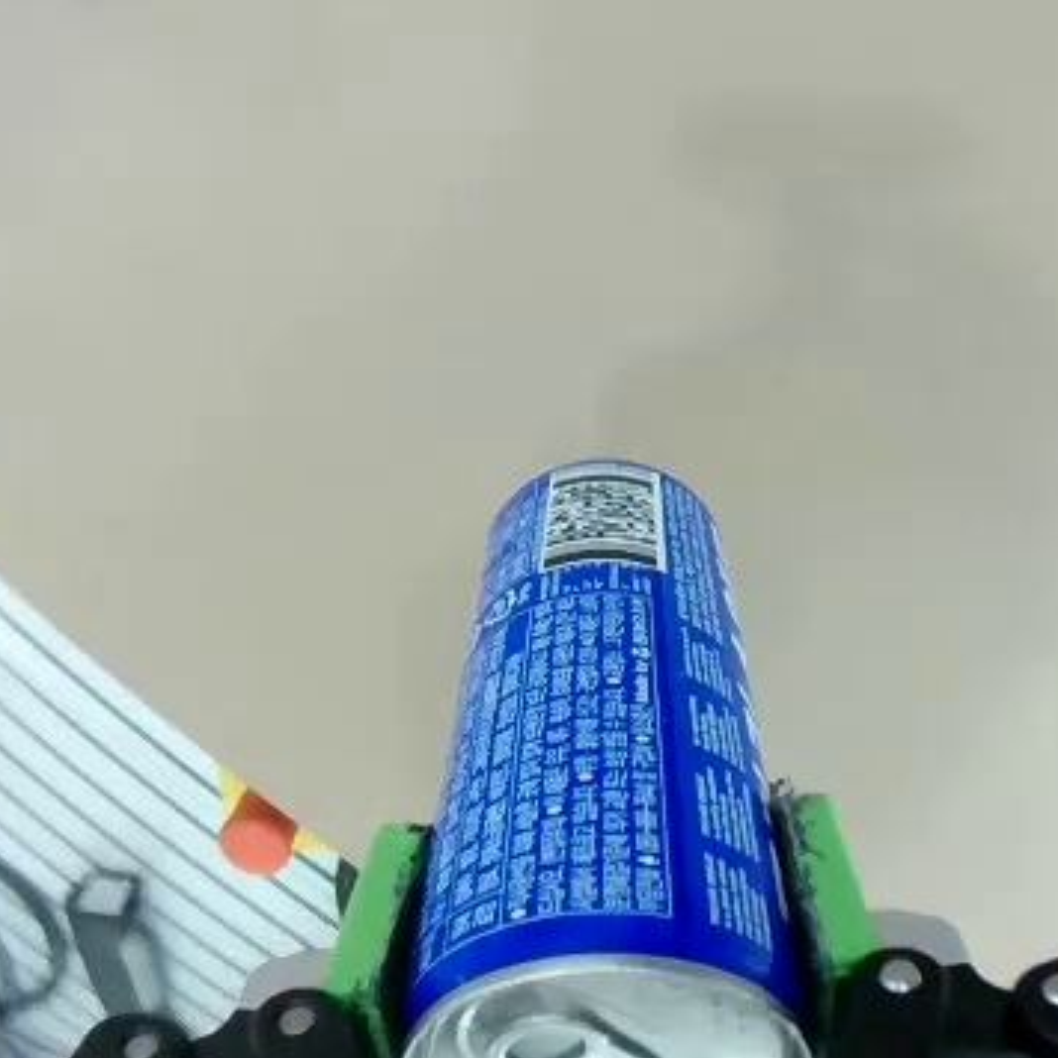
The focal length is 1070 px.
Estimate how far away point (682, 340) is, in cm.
35.8
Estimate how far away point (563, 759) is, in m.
0.136
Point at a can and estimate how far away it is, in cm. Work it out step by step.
Pixel: (601, 771)
Opposite edges: (435, 821), (771, 821)
Apparent span = 771 - 435 = 336 px
Physical span: about 4.5 cm
Distance = focal length * physical span / apparent span = 1070 * 4.5 / 336 = 14.3 cm
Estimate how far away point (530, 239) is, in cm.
34.3
